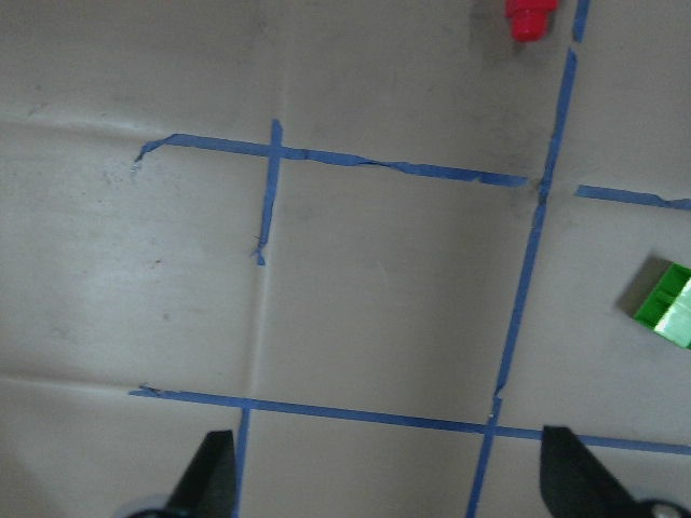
(1) Can you tell how far the surface at (551, 219) is from the camera in mm? Leave out the unit.
Solution: 447
(2) Can you tell how far the surface at (547, 488) is from the camera in mm? Leave out the unit.
Solution: 140
(3) Can you tell how far the surface at (376, 247) is from the camera in mm? Leave out the unit.
Solution: 451
(4) Can you tell how far the surface at (337, 345) is from the camera in mm? Leave out the unit.
Solution: 471
(5) Can you tell how far the surface at (528, 424) is from the camera in mm? Leave out the unit.
Solution: 491
(6) Can you tell how far the surface at (7, 199) is from the camera in mm? Leave out the unit.
Solution: 436
(7) What depth would a depth sensor at the camera report for the surface at (111, 345) in mm? Leave out the unit.
Solution: 468
(8) How far apart, point to point, are the surface at (376, 247) and the surface at (528, 424) in mm? Leave out the unit.
Solution: 235
